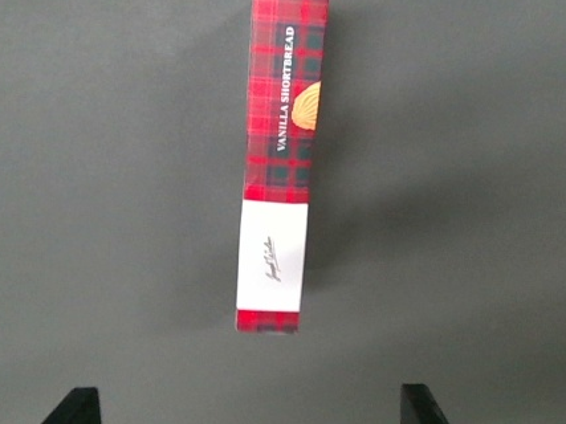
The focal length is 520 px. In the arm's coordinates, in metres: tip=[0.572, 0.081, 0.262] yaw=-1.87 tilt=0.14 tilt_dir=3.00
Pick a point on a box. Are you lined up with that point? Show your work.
Box: pixel (281, 153)
Where the gripper would land: (257, 230)
Error right in the image ≈ 0.015 m
Error up in the image ≈ 0.050 m
Image right, in the arm's axes = (cos(yaw), sin(yaw)) = (cos(-1.87), sin(-1.87)) = (-0.295, -0.956)
Image up, in the arm's axes = (-sin(yaw), cos(yaw)) = (0.956, -0.295)
Move = error right * image right + error up * image up = 0.015 * (-0.295, -0.956) + 0.050 * (0.956, -0.295) = (0.043, -0.029) m
Target = tip + move = (0.572, 0.081) + (0.043, -0.029) = (0.615, 0.052) m
Length of the move = sqrt(0.043^2 + (-0.029)^2) = 0.052 m
Lined up (within 0.02 m)? 0.052 >= 0.02, so no
